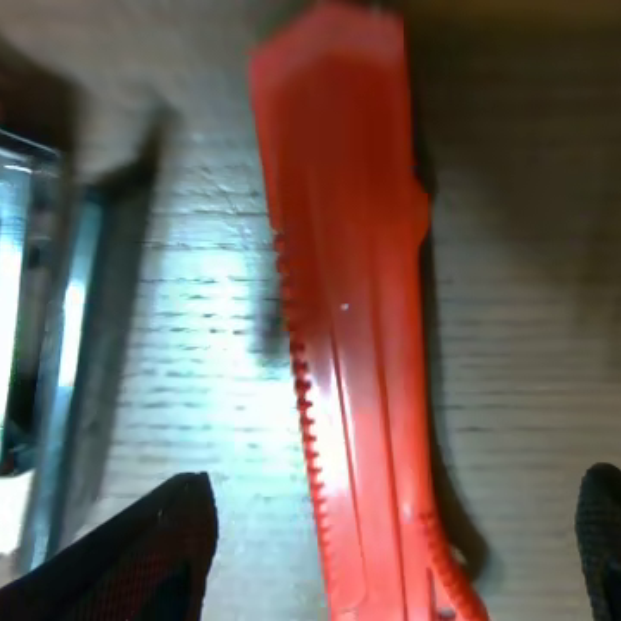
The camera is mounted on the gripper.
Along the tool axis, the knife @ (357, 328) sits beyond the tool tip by 14 mm.
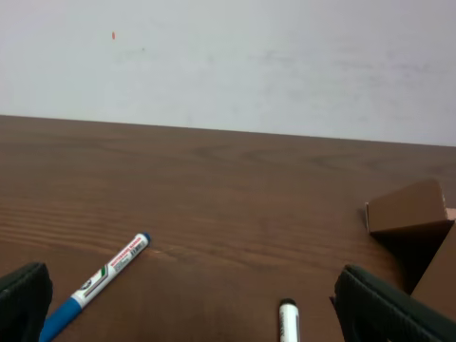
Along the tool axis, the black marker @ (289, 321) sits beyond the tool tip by 100 mm.
